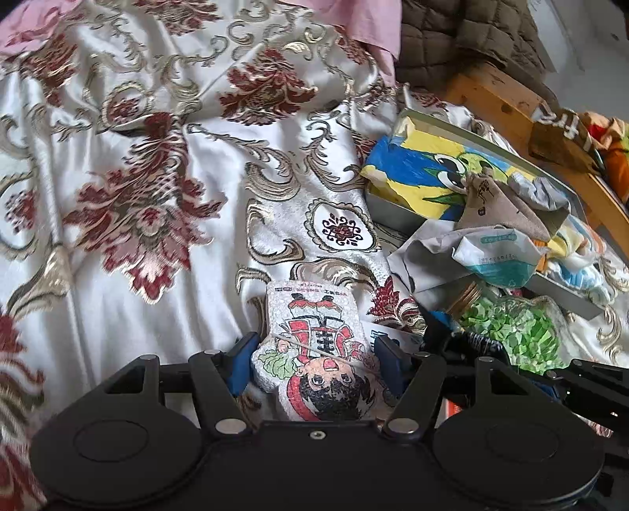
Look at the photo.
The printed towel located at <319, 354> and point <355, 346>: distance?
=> 1.9 cm
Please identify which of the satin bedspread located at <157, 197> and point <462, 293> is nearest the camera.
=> The satin bedspread located at <157, 197>
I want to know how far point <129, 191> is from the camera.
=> 17.0 cm
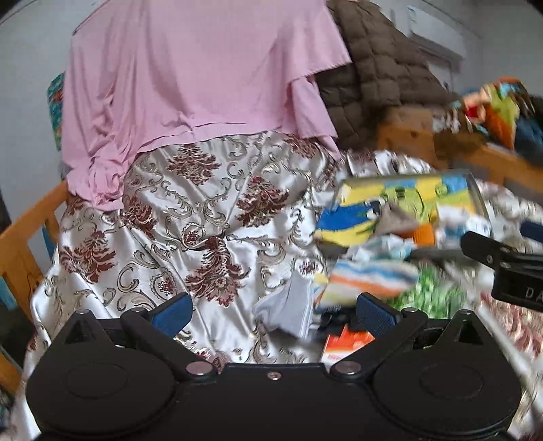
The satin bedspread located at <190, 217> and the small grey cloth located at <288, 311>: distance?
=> 38.3 cm
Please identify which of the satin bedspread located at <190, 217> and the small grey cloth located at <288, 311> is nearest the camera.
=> The small grey cloth
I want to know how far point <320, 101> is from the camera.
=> 82.9 cm
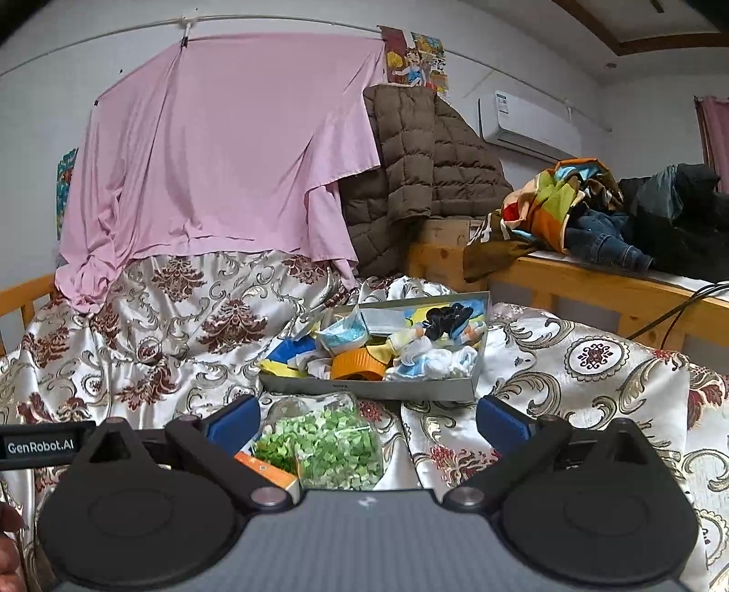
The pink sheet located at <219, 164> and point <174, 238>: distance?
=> 33.8 cm
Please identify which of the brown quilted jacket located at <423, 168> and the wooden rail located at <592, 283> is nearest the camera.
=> The wooden rail
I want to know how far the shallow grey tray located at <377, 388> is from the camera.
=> 43.5 cm
